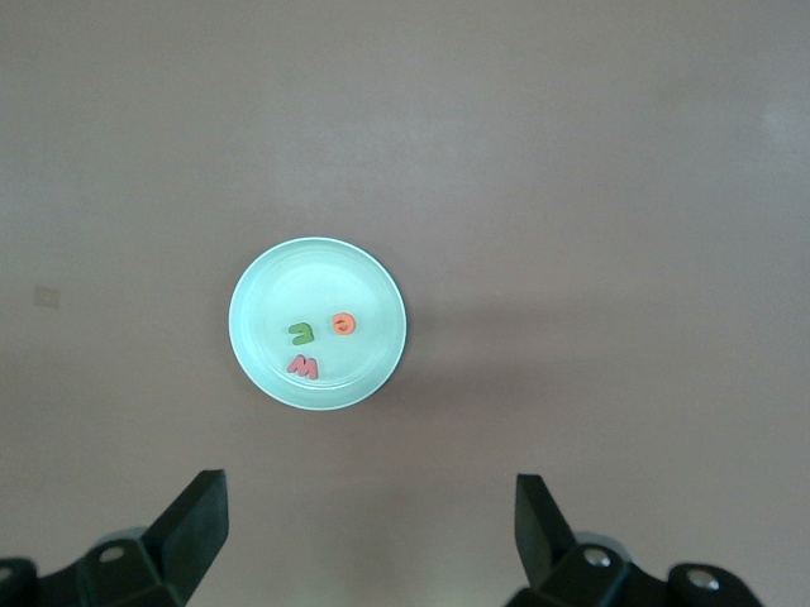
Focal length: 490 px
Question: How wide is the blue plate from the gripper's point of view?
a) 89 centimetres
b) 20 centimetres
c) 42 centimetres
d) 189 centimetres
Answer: b

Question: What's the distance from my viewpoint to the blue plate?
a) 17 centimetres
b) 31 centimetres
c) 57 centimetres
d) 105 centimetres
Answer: c

